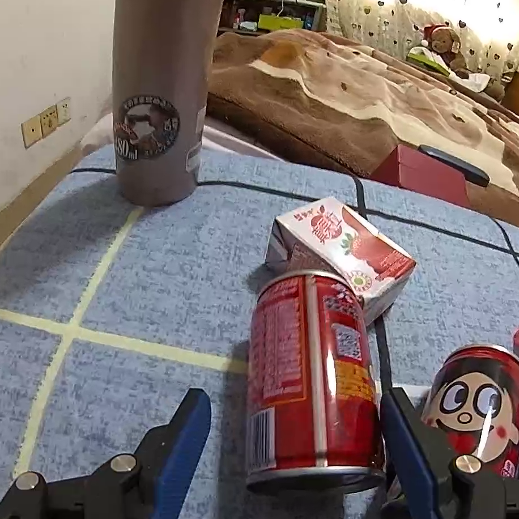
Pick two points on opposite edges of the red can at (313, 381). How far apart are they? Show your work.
Physical size ≈ 4.6 cm
Opposite edges: (247, 381), (374, 381)
Apparent size = 374 - 247 = 127 px
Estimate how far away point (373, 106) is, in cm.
60.1
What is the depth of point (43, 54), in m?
0.65
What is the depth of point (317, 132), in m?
0.43
